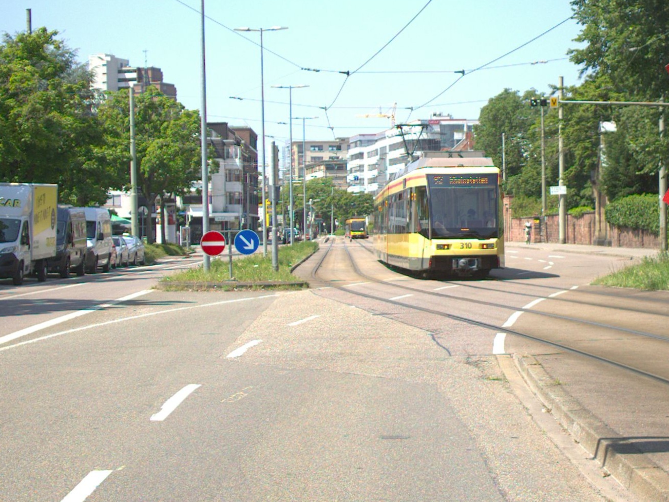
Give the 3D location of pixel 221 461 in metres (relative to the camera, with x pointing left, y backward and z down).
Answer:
(0.72, -11.22, 1.33)

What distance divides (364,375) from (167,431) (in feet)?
15.2

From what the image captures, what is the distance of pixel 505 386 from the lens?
15.9m

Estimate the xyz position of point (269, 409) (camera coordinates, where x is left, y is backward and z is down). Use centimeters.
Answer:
(52, -1426, 128)

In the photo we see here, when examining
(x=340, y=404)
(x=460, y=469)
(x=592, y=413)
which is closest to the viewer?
(x=460, y=469)

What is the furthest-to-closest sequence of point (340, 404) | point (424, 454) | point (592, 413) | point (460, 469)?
point (340, 404)
point (592, 413)
point (424, 454)
point (460, 469)

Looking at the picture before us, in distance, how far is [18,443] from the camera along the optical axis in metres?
12.2

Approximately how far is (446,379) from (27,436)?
16.5ft

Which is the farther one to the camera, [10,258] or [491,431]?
[10,258]

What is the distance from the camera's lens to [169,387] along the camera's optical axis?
16219 millimetres

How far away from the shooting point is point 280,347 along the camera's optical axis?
2093 centimetres

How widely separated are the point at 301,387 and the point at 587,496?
262 inches

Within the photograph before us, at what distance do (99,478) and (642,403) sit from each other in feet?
15.6

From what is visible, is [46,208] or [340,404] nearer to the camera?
[340,404]

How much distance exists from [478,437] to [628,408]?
131cm

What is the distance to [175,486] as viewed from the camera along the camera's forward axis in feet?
33.5

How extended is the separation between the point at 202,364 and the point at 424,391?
3.79 meters

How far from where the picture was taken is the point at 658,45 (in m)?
54.5

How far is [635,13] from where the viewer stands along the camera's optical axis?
5691 centimetres

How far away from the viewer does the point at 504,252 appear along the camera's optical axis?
45.8 meters

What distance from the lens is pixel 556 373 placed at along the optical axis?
1591cm

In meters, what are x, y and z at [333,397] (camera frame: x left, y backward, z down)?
(0.01, -15.13, 1.25)

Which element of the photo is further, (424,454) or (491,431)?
(491,431)
